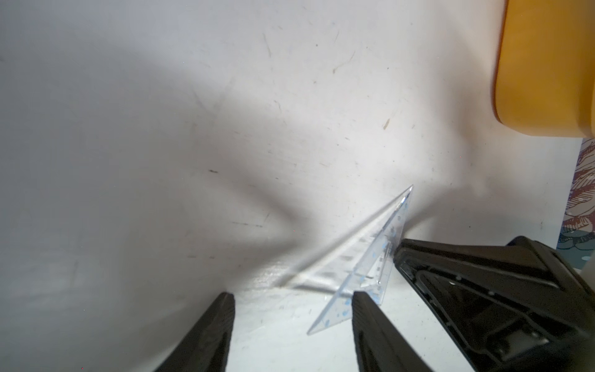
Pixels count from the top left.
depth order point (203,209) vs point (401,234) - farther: point (401,234)
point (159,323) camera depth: 0.08 meters
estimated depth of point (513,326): 0.11 meters
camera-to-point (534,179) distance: 0.32 meters
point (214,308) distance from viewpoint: 0.08 meters
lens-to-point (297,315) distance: 0.12 meters
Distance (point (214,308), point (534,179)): 0.47 meters
